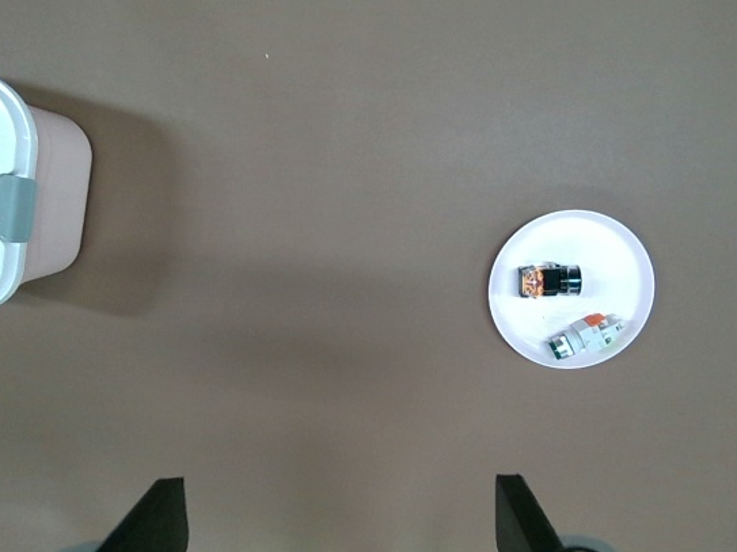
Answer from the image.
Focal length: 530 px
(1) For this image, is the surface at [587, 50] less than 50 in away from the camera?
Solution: yes
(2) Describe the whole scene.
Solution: A plain grayish-brown surface is seen from above, with a round white plate on the right holding two small component-like objects, one mostly black and one pale gray with an orange part. A pale container with a light blue rim and a blue-gray latch is partly visible at the left edge. Two dark gripper fingers reach in from the bottom.
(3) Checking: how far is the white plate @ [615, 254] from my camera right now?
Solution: 23.5 in
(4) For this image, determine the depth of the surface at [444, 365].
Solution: 25.4 in
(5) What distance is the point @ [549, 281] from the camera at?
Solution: 23.1 in
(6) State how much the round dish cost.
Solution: Can't tell from the photo.
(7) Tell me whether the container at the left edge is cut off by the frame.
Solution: Yes, only part of the container is in view.
